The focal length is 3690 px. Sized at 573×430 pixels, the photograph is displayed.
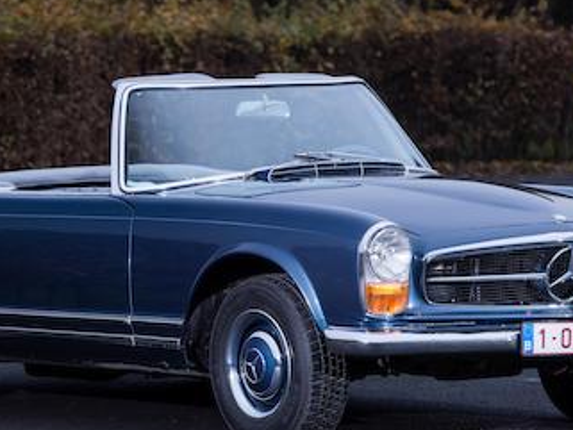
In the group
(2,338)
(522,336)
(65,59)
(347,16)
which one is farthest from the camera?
(347,16)

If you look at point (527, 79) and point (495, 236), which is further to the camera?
point (527, 79)

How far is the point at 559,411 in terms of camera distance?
16.5 meters

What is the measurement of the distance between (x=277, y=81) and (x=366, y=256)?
311cm

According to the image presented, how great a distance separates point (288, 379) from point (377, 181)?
1.82m

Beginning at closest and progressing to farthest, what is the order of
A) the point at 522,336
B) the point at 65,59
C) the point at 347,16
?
the point at 522,336 < the point at 65,59 < the point at 347,16

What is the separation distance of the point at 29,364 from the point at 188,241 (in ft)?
9.47

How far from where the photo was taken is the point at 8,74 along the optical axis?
126ft

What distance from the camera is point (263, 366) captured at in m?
14.3

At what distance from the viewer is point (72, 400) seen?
17.8m

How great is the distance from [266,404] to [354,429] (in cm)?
129

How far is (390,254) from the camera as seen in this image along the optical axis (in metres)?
13.9

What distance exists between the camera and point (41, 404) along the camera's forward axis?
17.6 meters

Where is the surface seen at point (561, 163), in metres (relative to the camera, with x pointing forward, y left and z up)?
(54.18, -4.04, 0.76)

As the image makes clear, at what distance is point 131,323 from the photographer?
1539cm

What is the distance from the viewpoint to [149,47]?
42.6m

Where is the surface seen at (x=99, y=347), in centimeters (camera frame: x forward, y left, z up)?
(1572, 80, -56)

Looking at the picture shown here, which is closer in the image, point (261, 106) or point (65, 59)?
point (261, 106)

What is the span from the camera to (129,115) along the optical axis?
645 inches

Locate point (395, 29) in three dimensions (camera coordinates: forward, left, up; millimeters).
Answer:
(51204, -1512, 2577)

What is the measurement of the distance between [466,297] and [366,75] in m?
36.1

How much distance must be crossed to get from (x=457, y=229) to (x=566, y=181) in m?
35.0

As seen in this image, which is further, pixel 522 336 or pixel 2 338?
pixel 2 338
